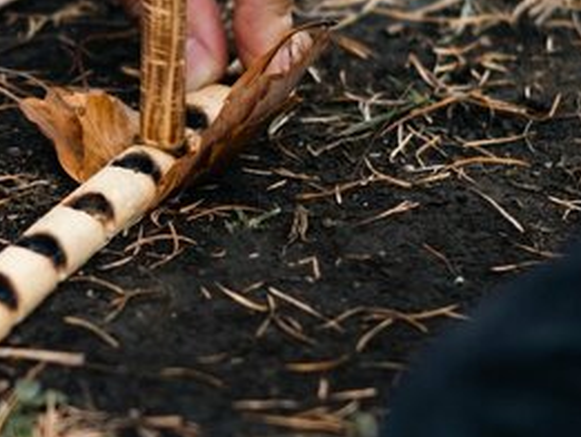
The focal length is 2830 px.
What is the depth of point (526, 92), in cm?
88.6
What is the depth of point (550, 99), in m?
0.884
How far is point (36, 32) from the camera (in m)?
0.921
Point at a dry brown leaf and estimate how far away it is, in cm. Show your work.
Position in the image: (205, 150)
Endpoints: (54, 146), (326, 45)
Span in pixels = sqrt((326 - 54)^2 + (146 - 45)^2) = 290 px
True span: about 8.3 cm
Depth = focal length * true span / span in pixels = 2830 * 8.3 / 290 = 81.0 cm
